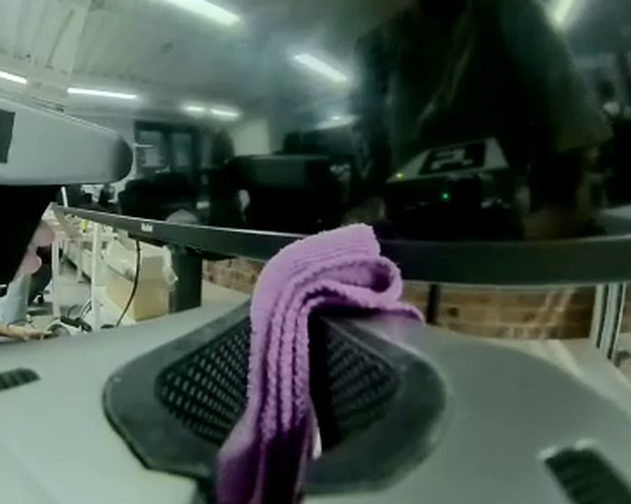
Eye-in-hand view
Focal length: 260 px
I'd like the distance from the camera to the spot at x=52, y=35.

around 133.9 centimeters

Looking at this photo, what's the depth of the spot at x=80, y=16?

around 122.2 centimeters

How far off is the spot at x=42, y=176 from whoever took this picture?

around 6.8 centimeters

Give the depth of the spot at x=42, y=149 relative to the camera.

around 6.3 centimeters

